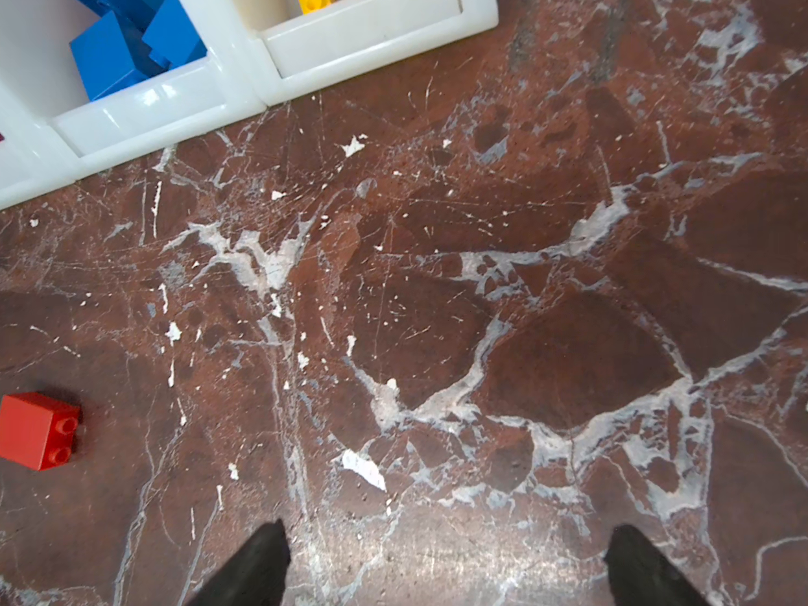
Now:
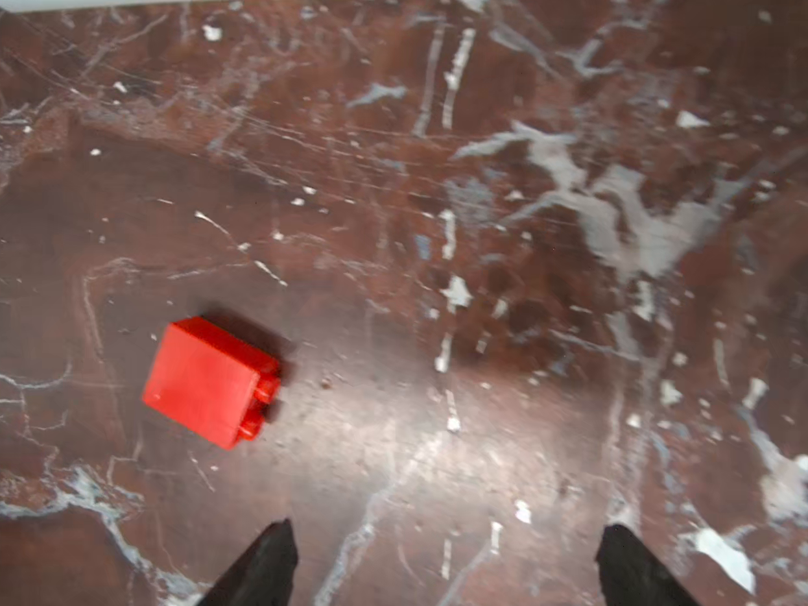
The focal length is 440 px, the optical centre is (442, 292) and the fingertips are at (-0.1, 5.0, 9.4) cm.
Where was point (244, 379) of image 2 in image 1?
[46, 419]
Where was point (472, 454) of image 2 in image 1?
[197, 439]
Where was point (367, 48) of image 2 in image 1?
[110, 207]
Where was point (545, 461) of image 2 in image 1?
[240, 430]
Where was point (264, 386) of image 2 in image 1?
[59, 422]
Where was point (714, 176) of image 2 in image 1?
[296, 221]
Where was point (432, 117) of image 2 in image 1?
[147, 233]
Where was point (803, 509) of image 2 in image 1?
[400, 417]
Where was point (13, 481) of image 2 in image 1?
out of view
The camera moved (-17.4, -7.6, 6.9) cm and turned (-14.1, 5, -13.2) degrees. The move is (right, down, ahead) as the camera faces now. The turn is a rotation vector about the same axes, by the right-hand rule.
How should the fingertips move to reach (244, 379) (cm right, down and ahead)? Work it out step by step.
Same point in image 1: (46, 419)
Lens distortion: small
Without the rotation = (46, 419) rotated by (14.1, -5, 13.2) degrees = (-30, 211)
Disparity in x = -30 - 244 = -274 px
Pixels from centre = -30 - 442 = -472 px
Depth = (focal length · move right - pixels from centre · move ahead) / disparity = (440 · (-17.4) - (-472) · 6.9) / (-274) = (-7656 - (-3256.8)) / (-274) = -4399.2 / (-274) = 16.1 cm
Right of the camera ≈ -7.3 cm
Down from the camera ≈ 3.0 cm
Offset = (right, down, depth) - fingertips = (-7.3, 3.0, 16.1) - (-0.1, 5.0, 9.4) = (-7.2, -2.0, 6.7) cm
Between the fingers? no
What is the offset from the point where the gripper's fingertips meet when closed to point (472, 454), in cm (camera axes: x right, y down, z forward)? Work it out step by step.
Same point in image 1: (197, 439)
Lens distortion: small
Without the rotation = (197, 439) rotated by (14.1, -5, 13.2) degrees = (138, 267)
Disparity in x = 138 - 472 = -334 px
Pixels from centre = 138 - 442 = -304 px
Depth = (focal length · move right - pixels from centre · move ahead) / disparity = (440 · (-17.4) - (-304) · 6.9) / (-334) = (-7656 - (-2097.6)) / (-334) = -5558.4 / (-334) = 16.6 cm
Right of the camera ≈ 1.1 cm
Down from the camera ≈ 5.7 cm
Offset = (right, down, depth) - fingertips = (1.1, 5.7, 16.6) - (-0.1, 5.0, 9.4) = (1.2, 0.7, 7.2) cm
Between the fingers? no
